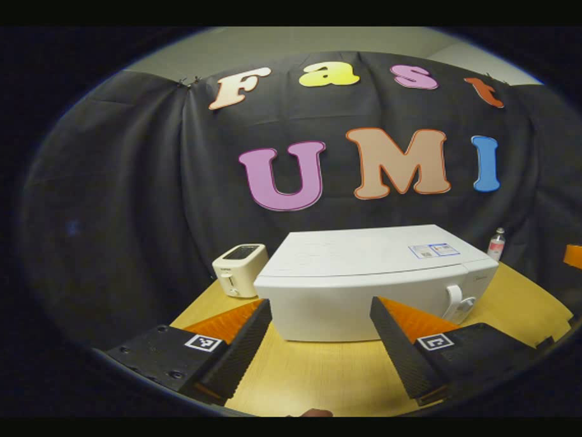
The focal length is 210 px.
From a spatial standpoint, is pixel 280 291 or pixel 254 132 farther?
pixel 254 132

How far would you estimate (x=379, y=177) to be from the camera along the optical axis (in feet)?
1.909

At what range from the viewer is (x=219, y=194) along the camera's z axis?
745 millimetres

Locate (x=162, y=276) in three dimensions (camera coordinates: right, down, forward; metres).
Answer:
(-0.513, 0.246, 0.656)

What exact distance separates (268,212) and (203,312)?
44.3cm

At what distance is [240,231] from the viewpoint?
0.749 meters

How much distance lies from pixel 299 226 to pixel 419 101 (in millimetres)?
703

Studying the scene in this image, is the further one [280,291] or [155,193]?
[155,193]

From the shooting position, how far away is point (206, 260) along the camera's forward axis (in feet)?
2.612

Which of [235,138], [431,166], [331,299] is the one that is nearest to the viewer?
[331,299]

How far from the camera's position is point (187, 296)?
748 millimetres

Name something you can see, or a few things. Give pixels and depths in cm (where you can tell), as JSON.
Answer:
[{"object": "toaster", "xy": [240, 268], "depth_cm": 56.0}, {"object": "handle", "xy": [456, 302], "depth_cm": 21.7}, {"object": "microwave oven", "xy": [358, 279]}]

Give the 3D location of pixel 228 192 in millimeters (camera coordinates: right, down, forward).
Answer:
(-237, -109, 737)

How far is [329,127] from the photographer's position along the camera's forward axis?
0.621 metres

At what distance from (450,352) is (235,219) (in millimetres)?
751

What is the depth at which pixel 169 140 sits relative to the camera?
0.718 meters

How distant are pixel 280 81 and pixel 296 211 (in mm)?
600

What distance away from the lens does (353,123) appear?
1.964ft
